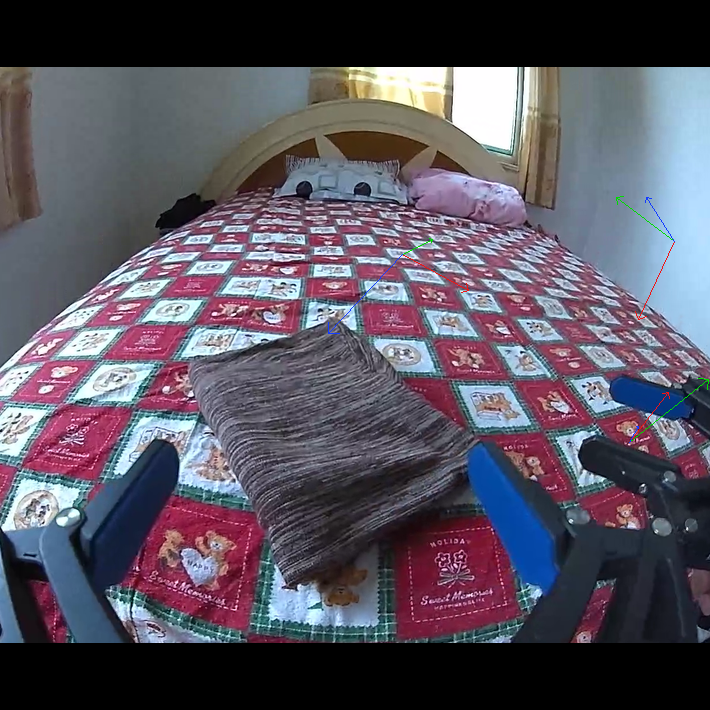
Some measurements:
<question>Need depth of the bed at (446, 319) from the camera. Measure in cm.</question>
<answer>55.6 cm</answer>
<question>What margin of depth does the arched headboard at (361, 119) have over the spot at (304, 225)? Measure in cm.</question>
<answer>50.2 cm</answer>
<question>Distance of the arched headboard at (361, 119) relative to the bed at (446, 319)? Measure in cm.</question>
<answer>154.7 cm</answer>
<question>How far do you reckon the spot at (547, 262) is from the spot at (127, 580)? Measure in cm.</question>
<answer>124.8 cm</answer>
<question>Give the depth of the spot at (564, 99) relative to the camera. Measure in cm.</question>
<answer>149.5 cm</answer>
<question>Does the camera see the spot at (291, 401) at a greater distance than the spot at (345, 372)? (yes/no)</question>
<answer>no</answer>
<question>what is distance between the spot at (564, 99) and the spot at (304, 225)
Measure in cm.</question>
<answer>202.6 cm</answer>
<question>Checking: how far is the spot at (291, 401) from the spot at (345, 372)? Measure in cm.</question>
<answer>6.9 cm</answer>
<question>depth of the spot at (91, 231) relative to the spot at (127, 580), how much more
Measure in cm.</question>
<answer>109.4 cm</answer>
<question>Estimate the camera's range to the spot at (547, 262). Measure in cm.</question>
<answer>101.0 cm</answer>
